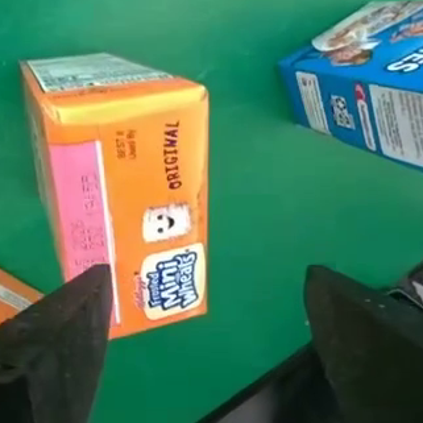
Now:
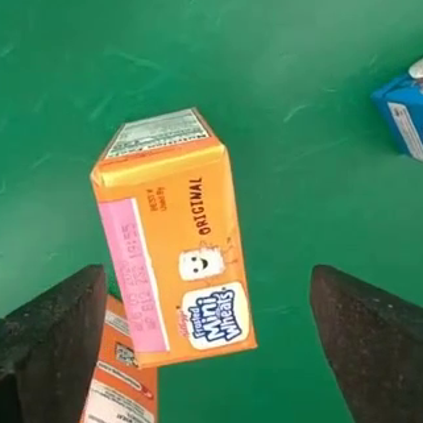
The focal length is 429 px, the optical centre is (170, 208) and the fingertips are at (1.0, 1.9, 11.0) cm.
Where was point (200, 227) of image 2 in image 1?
[171, 180]
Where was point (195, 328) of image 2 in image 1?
[152, 296]
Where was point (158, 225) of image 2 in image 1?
[125, 177]
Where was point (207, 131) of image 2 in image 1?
[162, 72]
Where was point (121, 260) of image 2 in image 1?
[75, 218]
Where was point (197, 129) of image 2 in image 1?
[146, 70]
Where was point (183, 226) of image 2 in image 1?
[152, 179]
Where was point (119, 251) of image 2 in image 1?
[72, 206]
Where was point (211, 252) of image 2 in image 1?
[179, 209]
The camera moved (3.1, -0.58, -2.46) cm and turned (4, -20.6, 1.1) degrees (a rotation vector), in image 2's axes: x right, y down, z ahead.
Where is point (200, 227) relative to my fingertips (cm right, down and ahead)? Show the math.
Same point in image 1: (171, 180)
Lens distortion: small
Corrected for the turn = (171, 180) rotated by (-4, 20.6, -1.1) degrees = (332, 208)
Disparity in x = 332 - 200 = 132 px
Pixels from centre = 332 - 170 = 162 px
Depth = (focal length * move right - pixels from centre * move ahead) / disparity = (429 * 3.1 - 162 * (-2.46)) / 132 = (1329.9 - (-398.52)) / 132 = 1728.42 / 132 = 13.1 cm
Right of the camera = (x - centre x) * depth / focal length = (200 - 170) * 13.1 / 429 = 0.9 cm
Down from the camera = (y - centre y) * depth / focal length = (227 - 208) * 13.1 / 429 = 0.6 cm
Offset = (right, down, depth) - fingertips = (0.9, 0.6, 13.1) - (1.0, 1.9, 11.0) = (-0.1, -1.3, 2.1) cm
Between the fingers? no
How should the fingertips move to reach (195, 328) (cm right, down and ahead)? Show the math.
Same point in image 1: (152, 296)
Lens distortion: small
Corrected for the turn = (152, 296) rotated by (-4, 20.6, -1.1) degrees = (314, 332)
Disparity in x = 314 - 195 = 119 px
Pixels from centre = 314 - 170 = 144 px
Depth = (focal length * move right - pixels from centre * move ahead) / disparity = (429 * 3.1 - 144 * (-2.46)) / 119 = (1329.9 - (-354.24)) / 119 = 1684.14 / 119 = 14.2 cm
Right of the camera = (x - centre x) * depth / focal length = (195 - 170) * 14.2 / 429 = 0.8 cm
Down from the camera = (y - centre y) * depth / focal length = (328 - 208) * 14.2 / 429 = 4.0 cm
Offset = (right, down, depth) - fingertips = (0.8, 4.0, 14.2) - (1.0, 1.9, 11.0) = (-0.2, 2.1, 3.2) cm
Between the fingers? no
